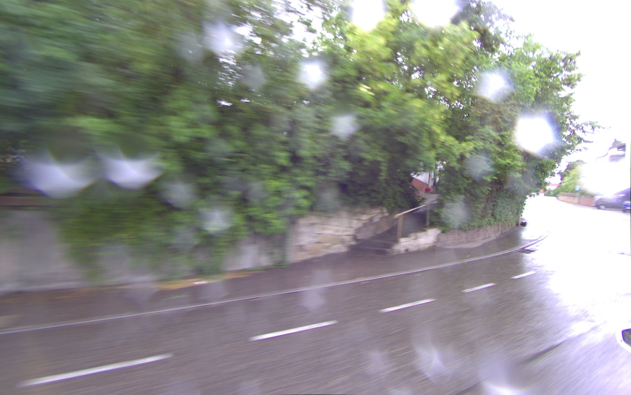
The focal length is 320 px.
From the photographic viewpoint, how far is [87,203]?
5522mm

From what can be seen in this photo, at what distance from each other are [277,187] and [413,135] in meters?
3.56

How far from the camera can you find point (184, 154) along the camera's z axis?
604 cm

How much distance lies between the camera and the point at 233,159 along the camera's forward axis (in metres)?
7.06

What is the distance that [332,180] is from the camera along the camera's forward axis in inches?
335

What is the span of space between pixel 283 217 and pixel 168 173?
2483mm

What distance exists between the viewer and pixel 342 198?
917 centimetres

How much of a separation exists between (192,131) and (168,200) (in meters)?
1.49

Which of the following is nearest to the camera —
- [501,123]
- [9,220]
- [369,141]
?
[9,220]

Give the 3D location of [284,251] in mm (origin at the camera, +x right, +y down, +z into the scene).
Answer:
(-787, 1160, 7578)

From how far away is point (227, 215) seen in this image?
21.6 feet

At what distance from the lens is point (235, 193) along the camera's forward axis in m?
6.75

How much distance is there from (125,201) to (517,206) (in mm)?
19709

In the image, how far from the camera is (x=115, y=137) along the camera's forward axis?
15.0 feet

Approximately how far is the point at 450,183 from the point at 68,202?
403 inches

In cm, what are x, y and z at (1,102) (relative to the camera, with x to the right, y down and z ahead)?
(-420, -124, 430)

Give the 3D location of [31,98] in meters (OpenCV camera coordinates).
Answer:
(-3.93, -1.33, 4.45)

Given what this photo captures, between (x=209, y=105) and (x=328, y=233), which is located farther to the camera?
(x=328, y=233)

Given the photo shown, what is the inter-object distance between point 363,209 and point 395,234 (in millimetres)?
1286

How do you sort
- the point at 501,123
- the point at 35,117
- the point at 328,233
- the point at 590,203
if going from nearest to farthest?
the point at 35,117 < the point at 328,233 < the point at 501,123 < the point at 590,203

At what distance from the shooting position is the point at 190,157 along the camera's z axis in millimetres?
5871

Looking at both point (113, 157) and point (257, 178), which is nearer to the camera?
point (113, 157)
